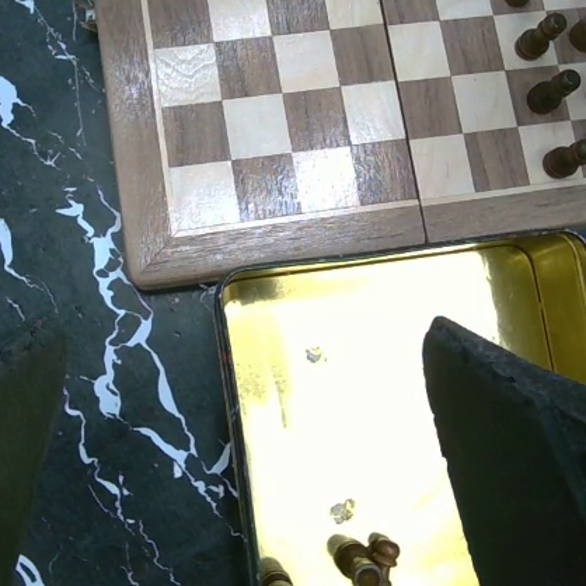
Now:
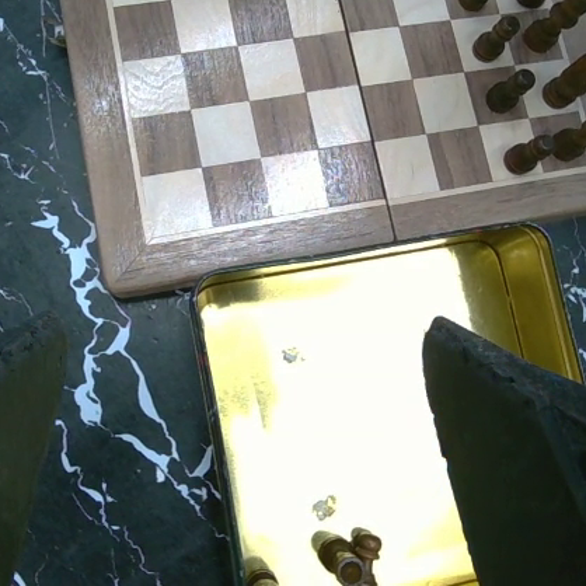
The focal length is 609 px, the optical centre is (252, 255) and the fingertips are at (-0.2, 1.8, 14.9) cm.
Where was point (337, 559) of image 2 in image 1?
[354, 565]
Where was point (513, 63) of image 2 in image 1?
[557, 63]
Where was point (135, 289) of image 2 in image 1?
[158, 282]
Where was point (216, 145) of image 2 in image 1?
[246, 137]
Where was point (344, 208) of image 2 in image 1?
[375, 207]
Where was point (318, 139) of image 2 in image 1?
[352, 135]
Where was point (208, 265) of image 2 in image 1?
[234, 261]
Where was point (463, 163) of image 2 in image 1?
[500, 164]
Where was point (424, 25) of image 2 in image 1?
[465, 20]
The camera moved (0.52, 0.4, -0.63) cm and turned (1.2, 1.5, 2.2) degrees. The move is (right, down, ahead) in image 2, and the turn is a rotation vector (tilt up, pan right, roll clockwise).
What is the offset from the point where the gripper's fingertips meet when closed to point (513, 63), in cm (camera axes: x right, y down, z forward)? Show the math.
In image 1: (557, 63)
Lens distortion: small
Corrected for the turn = (557, 63) rotated by (-1.2, -1.5, -2.2) degrees = (528, 68)
Parallax in x = 528 − 513 = 15 px
Pixels from centre = 528 − 252 = 276 px
Depth = (focal length × move right − pixels from centre × move ahead) / parallax = (609 × 0.52 − 276 × (-0.63)) / 15 = (316.68 − (-173.88)) / 15 = 490.56 / 15 = 32.7 cm
Right of the camera ≈ 14.2 cm
Down from the camera ≈ -10.4 cm
From the fingertips = (right, down, depth) − fingertips = (14.2, -10.4, 32.7) − (-0.2, 1.8, 14.9) = (14.4, -12.2, 17.8) cm
Between the fingers? no
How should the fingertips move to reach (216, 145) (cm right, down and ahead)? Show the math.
In image 1: (246, 137)
Lens distortion: small, but there's too little parallax to triangulate reliably
Estimated depth ≈ 30.1 cm
Right of the camera = (x − centre x) × depth / focal length = (216 − 252) × 30.1 / 609 = -1.8 cm
Down from the camera = (y − centre y) × depth / focal length = (145 − 255) × 30.1 / 609 = -5.4 cm
From the fingertips = (right, down, depth) − fingertips = (-1.8, -5.4, 30.1) − (-0.2, 1.8, 14.9) = (-1.6, -7.2, 15.2) cm
Between the fingers? no
